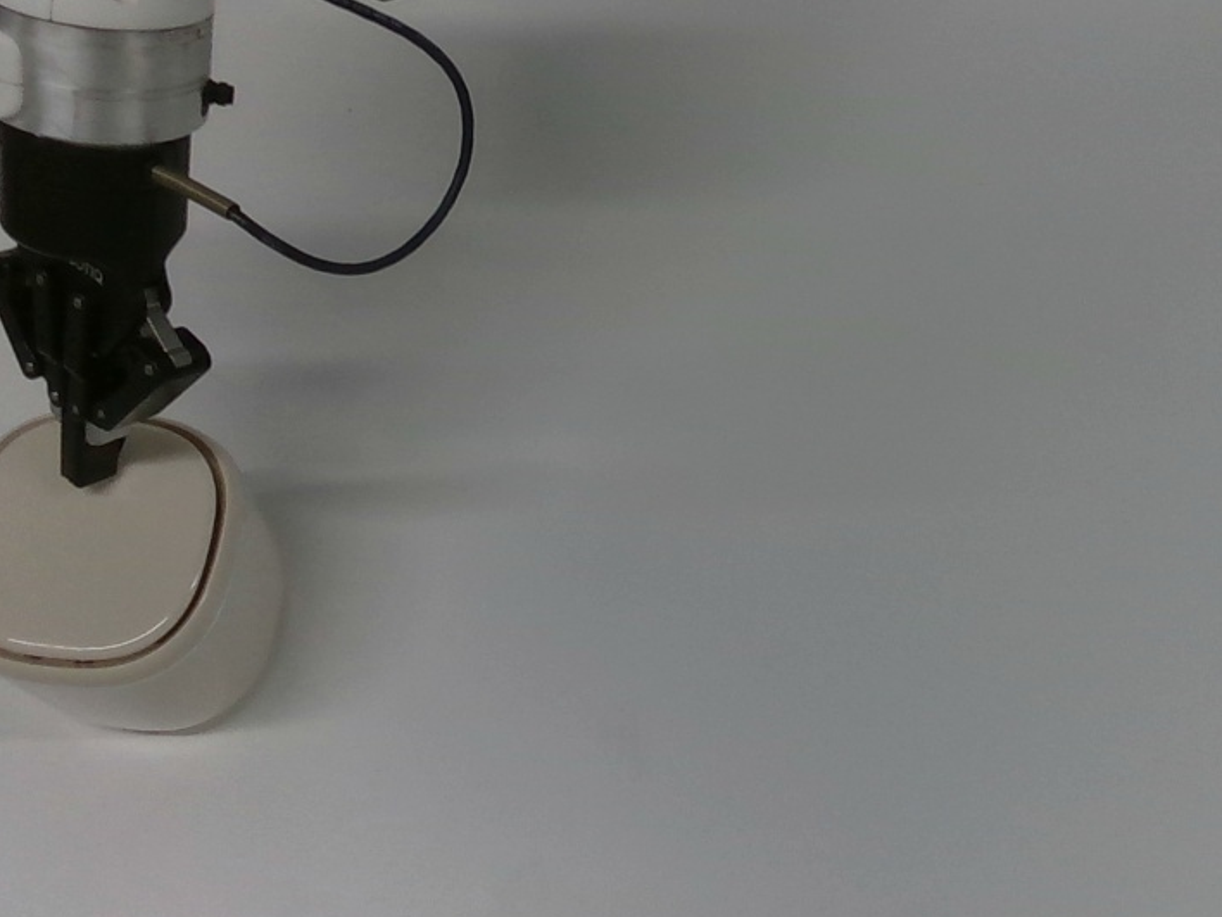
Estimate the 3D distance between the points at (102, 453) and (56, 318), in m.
0.07
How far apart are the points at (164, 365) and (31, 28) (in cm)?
14.6
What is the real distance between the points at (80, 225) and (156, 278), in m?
0.04
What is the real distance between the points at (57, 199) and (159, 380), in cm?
8.4
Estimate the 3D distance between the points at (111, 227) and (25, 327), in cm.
10.3
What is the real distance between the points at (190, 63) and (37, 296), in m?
0.14
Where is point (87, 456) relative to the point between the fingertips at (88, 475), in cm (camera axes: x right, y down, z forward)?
0.6, -1.0, -1.7
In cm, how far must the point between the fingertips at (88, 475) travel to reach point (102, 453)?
2.4
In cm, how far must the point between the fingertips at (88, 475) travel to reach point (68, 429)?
3.1
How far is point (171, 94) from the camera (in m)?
0.61
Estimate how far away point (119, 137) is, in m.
0.60
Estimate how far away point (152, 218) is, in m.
0.63
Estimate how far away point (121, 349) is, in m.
0.67
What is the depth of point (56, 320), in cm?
67.2
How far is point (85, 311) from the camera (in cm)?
65.0
